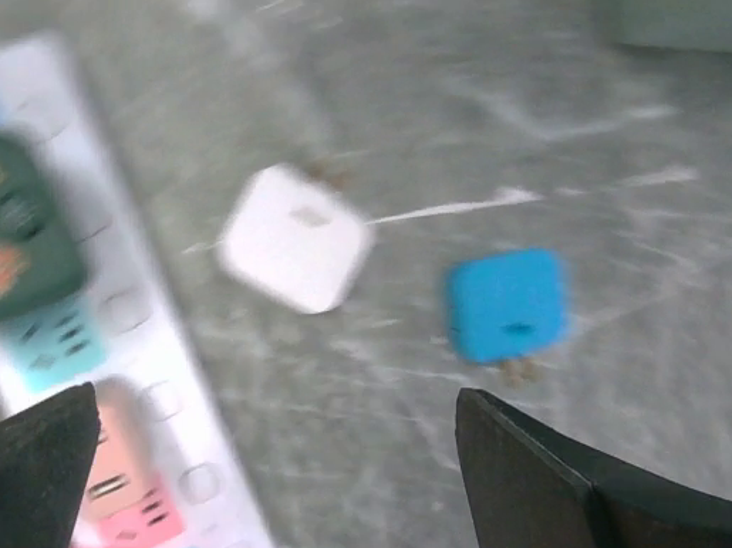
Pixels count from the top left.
To line the power strip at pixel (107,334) up horizontally with the white adapter in the image, which way should it slide, left or right?
(a) left
(b) right
b
Picture this frame reflected across its vertical center line. On which side of the white adapter, right or left, does the power strip land?
(a) right
(b) left
a
